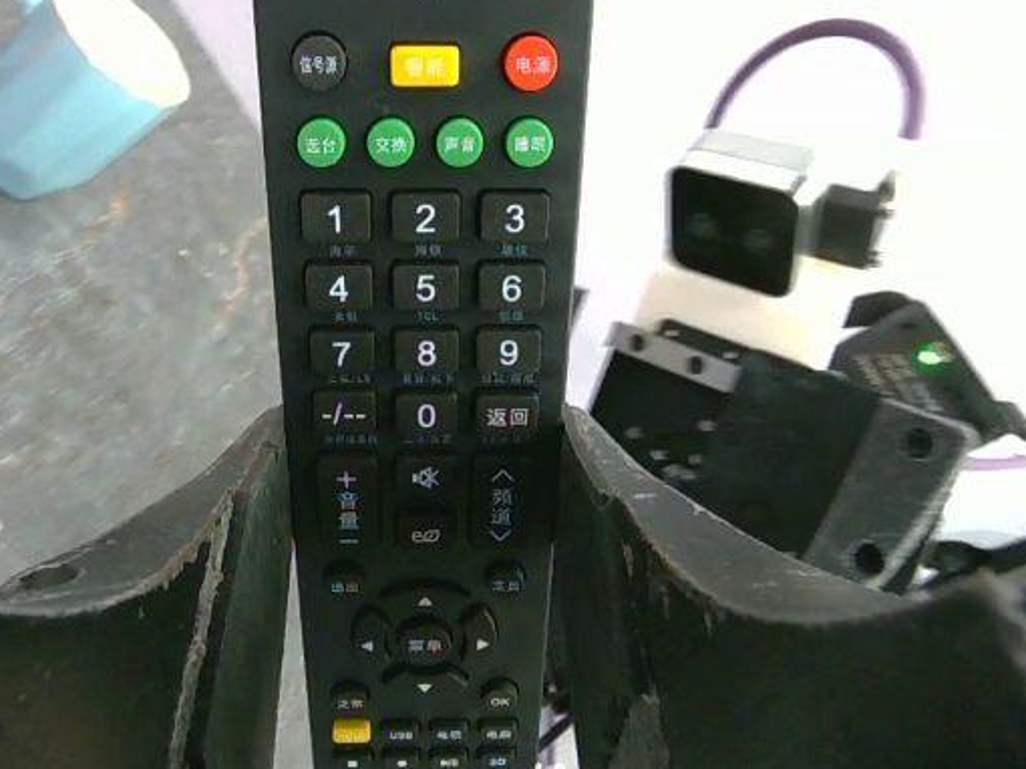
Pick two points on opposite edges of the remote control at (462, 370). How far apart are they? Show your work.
Physical size ~ 4.6 cm
Edges: (282, 370), (564, 370)
Apparent size = 564 - 282 = 282 px
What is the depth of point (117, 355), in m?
0.46
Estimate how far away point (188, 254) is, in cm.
56.4
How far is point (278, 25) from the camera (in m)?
0.11
